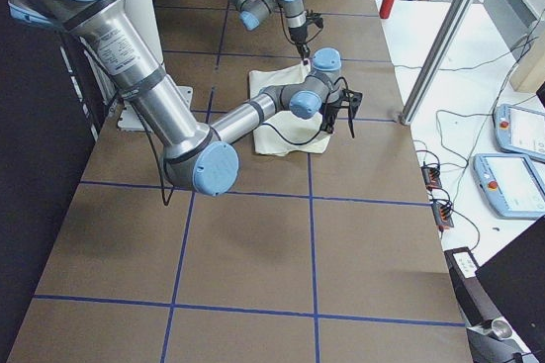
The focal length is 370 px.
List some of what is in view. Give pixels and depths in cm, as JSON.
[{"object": "aluminium frame post", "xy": [461, 2], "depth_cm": 104.8}, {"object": "black monitor on desk", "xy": [521, 279], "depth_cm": 86.8}, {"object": "orange black connector block", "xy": [431, 175], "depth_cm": 137.5}]
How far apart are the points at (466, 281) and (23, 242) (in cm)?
131.2
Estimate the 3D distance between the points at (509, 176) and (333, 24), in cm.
108.9
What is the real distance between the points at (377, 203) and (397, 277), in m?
0.266
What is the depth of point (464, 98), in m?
1.694
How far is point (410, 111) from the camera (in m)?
1.374
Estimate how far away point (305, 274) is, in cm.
107.2
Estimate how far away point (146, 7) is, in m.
1.114
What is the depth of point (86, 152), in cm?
137.6
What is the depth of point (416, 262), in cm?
109.4
